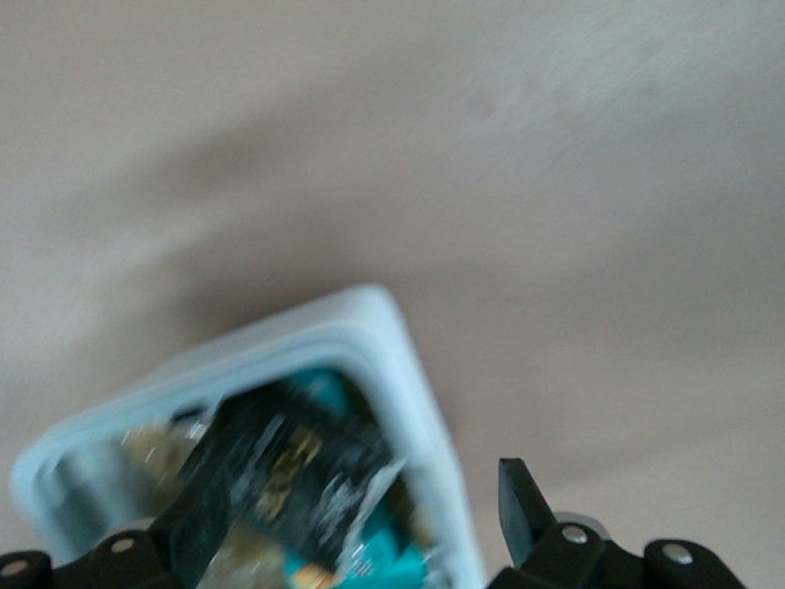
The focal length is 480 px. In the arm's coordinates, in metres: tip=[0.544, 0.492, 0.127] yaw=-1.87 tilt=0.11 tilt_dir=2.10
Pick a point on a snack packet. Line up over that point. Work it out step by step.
Snack packet: at (287, 474)
Where the gripper would land: (365, 462)
Gap right in the picture ~ -0.027 m
Gap up in the picture ~ -0.003 m
Picture right, in the arm's axes = (cos(yaw), sin(yaw)) = (cos(-1.87), sin(-1.87)) = (-0.295, -0.956)
Picture up, in the arm's axes = (-sin(yaw), cos(yaw)) = (0.956, -0.295)
Move = gap right * picture right + gap up * picture up = -0.027 * (-0.295, -0.956) + (-0.003) * (0.956, -0.295) = (0.005, 0.027) m
Goal = tip + move = (0.544, 0.492) + (0.005, 0.027) = (0.549, 0.519) m
Distance to move = sqrt(0.005**2 + 0.027**2) = 0.027 m
Lined up already (within 0.02 m)? 0.027 >= 0.02, so no
